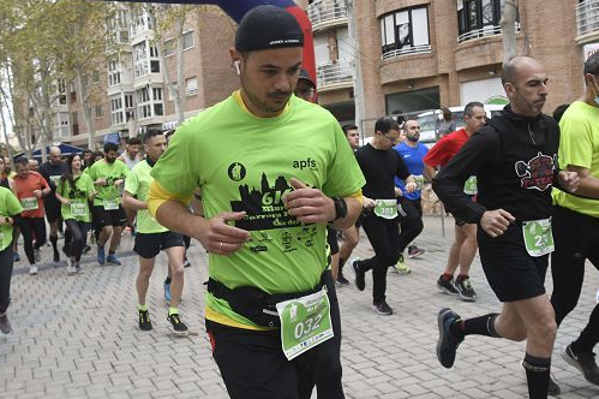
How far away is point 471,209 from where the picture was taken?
4294 mm

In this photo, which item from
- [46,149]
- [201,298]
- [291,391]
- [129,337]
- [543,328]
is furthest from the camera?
[46,149]

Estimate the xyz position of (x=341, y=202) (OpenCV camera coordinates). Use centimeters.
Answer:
(18, 1, 313)

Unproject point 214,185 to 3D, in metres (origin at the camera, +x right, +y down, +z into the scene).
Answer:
(-0.34, -0.06, 2.88)

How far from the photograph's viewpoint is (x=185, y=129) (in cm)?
289

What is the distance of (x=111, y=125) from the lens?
219 feet

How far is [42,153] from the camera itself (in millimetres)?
42916

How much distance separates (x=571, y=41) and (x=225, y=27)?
26999 mm

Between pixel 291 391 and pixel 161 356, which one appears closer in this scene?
pixel 291 391

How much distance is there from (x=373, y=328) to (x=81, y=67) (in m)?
29.4

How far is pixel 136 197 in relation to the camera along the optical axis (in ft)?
26.5

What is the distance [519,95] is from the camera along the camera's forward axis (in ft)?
14.3

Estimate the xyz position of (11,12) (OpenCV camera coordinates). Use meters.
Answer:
(-12.45, -8.06, 30.65)

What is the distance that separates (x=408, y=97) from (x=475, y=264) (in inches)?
1038

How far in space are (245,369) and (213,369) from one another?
3.52 m

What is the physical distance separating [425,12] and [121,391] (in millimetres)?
31479

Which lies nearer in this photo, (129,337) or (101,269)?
(129,337)

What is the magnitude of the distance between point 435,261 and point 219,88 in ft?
131

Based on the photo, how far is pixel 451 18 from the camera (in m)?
33.1

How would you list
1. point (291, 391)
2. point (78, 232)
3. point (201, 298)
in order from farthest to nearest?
point (78, 232) → point (201, 298) → point (291, 391)

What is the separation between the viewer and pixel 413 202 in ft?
31.6

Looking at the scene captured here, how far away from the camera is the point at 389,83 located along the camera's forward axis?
36.4 metres

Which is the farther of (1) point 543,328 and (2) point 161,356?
(2) point 161,356
